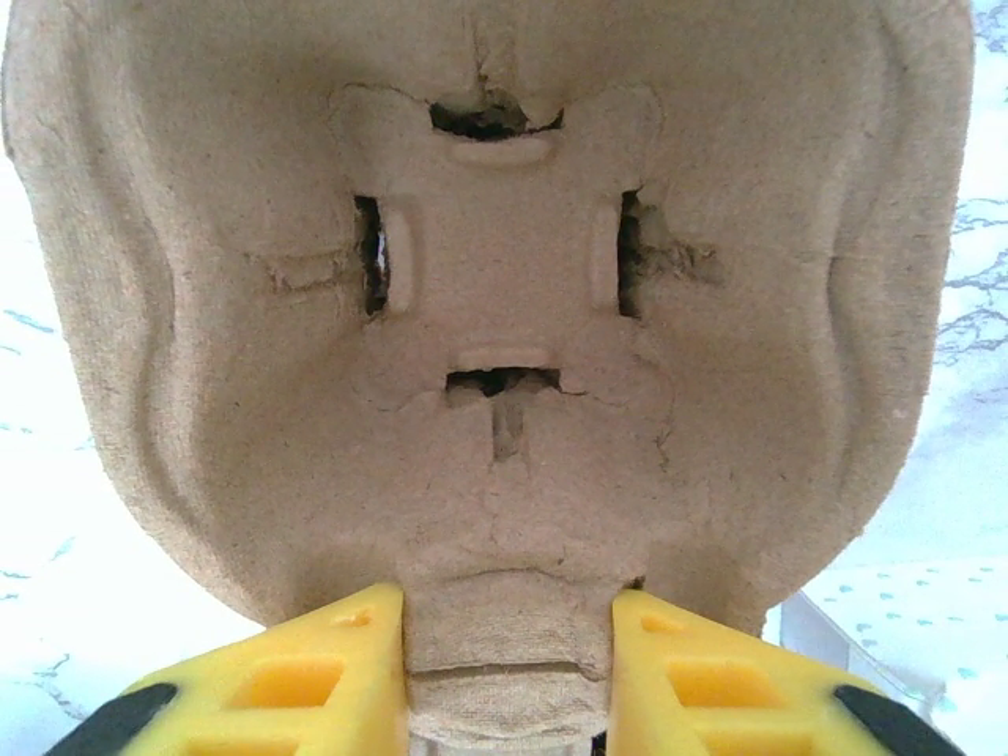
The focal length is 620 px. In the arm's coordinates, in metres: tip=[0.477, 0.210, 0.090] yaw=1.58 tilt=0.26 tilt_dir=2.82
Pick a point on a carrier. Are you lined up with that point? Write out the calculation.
Carrier: at (504, 315)
Spot straight below the gripper: (507, 622)
Gap right in the picture ≈ 0.001 m
Gap up in the picture ≈ 0.044 m
Picture right, in the arm's axes = (cos(yaw), sin(yaw)) = (cos(1.58), sin(1.58)) = (-0.009, 1.000)
Picture up, in the arm's axes = (-sin(yaw), cos(yaw)) = (-1.000, -0.009)
Move = gap right × picture right + gap up × picture up = 0.001 × (-0.009, 1.000) + 0.044 × (-1.000, -0.009) = (-0.044, 0.001) m
Target = tip + move = (0.477, 0.210) + (-0.044, 0.001) = (0.433, 0.211) m
Distance to move = √((-0.044)² + 0.001²) = 0.044 m
Lined up (within 0.02 m)? 0.044 ≥ 0.02, so no
